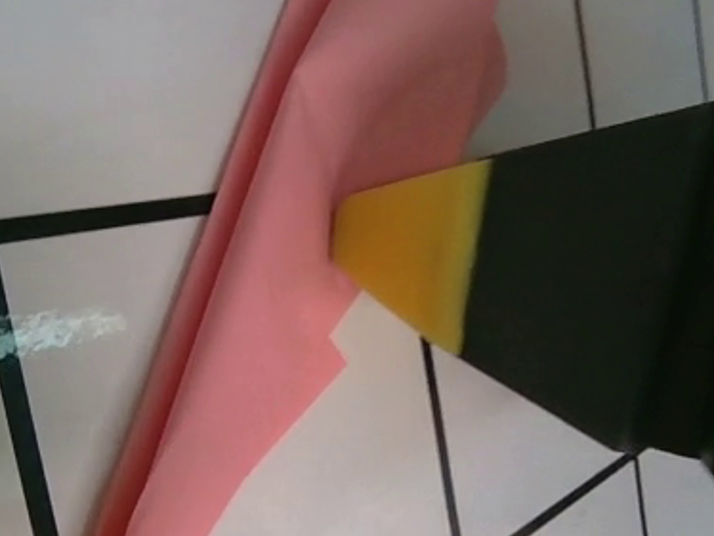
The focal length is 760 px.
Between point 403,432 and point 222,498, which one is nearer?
point 222,498

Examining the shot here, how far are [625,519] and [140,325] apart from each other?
19.1 cm

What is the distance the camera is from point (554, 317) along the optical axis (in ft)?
0.425

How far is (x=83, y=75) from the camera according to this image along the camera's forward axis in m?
0.125

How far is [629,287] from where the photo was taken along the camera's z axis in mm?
126

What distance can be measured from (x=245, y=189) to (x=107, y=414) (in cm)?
5.1

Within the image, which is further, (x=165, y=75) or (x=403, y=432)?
(x=403, y=432)

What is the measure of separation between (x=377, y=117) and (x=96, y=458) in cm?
9.8

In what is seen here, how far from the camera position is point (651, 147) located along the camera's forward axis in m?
0.124

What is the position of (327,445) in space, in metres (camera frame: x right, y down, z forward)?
(-0.006, 0.038, 0.158)

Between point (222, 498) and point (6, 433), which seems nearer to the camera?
point (6, 433)

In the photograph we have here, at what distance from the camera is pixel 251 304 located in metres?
0.146

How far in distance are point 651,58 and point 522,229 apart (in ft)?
0.631

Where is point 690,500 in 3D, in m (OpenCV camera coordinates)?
(0.125, 0.088, 0.291)

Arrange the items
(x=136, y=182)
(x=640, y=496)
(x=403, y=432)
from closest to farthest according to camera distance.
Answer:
(x=136, y=182)
(x=403, y=432)
(x=640, y=496)

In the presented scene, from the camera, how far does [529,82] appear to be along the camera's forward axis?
0.228 meters

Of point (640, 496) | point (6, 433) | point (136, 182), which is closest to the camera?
point (6, 433)

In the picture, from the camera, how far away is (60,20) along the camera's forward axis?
0.403 feet

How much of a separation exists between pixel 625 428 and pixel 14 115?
111mm

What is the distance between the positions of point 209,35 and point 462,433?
0.113m

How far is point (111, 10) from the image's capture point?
130 mm

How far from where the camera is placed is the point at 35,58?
11.9 centimetres

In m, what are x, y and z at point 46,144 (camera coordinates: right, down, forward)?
(-0.050, -0.020, 0.119)
